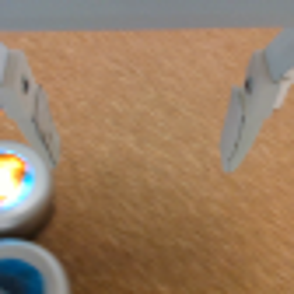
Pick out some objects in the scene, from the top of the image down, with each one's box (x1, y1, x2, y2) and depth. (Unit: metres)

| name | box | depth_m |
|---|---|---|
| white cylindrical container | [0, 140, 52, 238] | 0.227 |
| white cylindrical container | [0, 238, 70, 294] | 0.196 |

